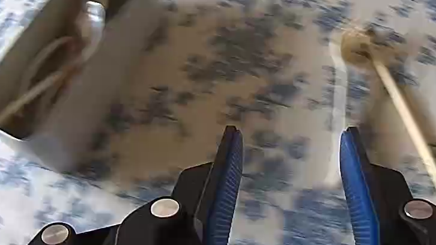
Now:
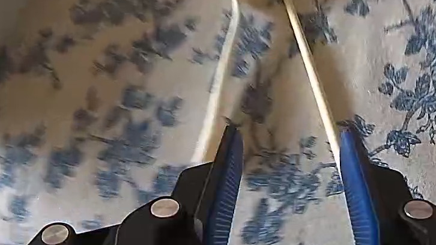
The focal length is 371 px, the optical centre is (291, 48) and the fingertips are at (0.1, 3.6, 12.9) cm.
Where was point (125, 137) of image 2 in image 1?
[263, 171]
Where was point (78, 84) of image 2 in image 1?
[206, 131]
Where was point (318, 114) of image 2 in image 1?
[410, 140]
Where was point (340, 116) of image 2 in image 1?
[429, 139]
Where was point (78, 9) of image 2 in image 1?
[190, 68]
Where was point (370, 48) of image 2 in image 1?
out of view
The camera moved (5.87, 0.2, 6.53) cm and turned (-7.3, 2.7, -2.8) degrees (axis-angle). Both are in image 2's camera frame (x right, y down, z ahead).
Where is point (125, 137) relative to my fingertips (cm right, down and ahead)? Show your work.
In image 1: (263, 171)
Lens distortion: too large to triangulate
Depth by eye ≈ 19.0 cm
Right of the camera ≈ -9.3 cm
Down from the camera ≈ 5.0 cm
From the fingertips = (right, down, depth) − fingertips = (-9.3, 5.0, 19.0) − (0.1, 3.6, 12.9) = (-9.4, 1.4, 6.1) cm
Would closing now pinch that exact spot? no
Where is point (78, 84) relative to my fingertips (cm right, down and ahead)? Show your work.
In image 1: (206, 131)
Lens distortion: too large to triangulate
Depth by eye ≈ 21.1 cm
Right of the camera ≈ -13.8 cm
Down from the camera ≈ 2.3 cm
From the fingertips = (right, down, depth) − fingertips = (-13.8, 2.3, 21.1) − (0.1, 3.6, 12.9) = (-13.9, -1.3, 8.2) cm
Would closing now pinch that exact spot? no
